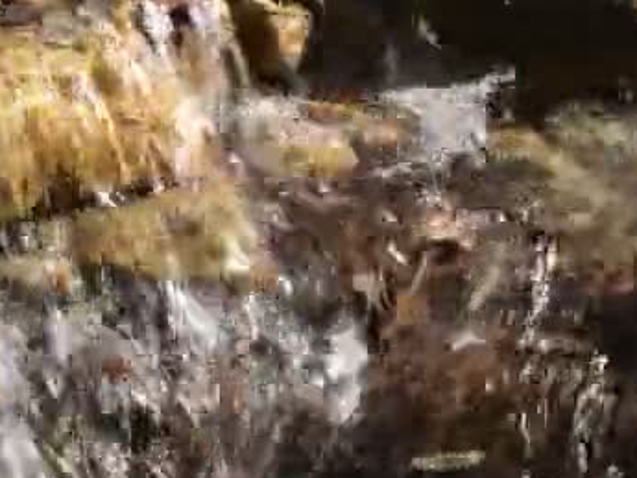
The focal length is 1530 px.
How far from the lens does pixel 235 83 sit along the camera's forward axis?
5979 millimetres

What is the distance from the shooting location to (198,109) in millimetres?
5640

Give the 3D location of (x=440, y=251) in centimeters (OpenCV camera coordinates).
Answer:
(40, 4, 499)

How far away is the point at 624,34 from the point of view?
632cm

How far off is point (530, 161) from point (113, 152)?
162 centimetres

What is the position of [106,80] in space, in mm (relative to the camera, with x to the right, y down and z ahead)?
(-723, -541, 5190)

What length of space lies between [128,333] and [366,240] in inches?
34.6

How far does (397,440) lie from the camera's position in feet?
14.9

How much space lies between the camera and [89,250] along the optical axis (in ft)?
15.5

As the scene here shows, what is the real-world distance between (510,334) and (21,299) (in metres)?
1.49

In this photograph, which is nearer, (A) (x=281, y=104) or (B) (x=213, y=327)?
(B) (x=213, y=327)

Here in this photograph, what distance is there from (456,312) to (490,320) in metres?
0.10

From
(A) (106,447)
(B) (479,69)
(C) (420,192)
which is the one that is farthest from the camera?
(B) (479,69)

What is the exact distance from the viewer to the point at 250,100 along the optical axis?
5965mm

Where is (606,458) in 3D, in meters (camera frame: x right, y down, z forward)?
(0.84, 0.64, 4.49)

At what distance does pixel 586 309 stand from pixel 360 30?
6.87ft

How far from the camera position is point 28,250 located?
15.5 feet

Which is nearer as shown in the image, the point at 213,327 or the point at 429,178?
the point at 213,327

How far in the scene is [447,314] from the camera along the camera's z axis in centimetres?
479

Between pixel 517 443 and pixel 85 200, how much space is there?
1577 mm

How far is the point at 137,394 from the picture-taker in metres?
4.49

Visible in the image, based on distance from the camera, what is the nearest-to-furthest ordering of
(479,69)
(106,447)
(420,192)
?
(106,447) → (420,192) → (479,69)

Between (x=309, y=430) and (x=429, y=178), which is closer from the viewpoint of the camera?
(x=309, y=430)
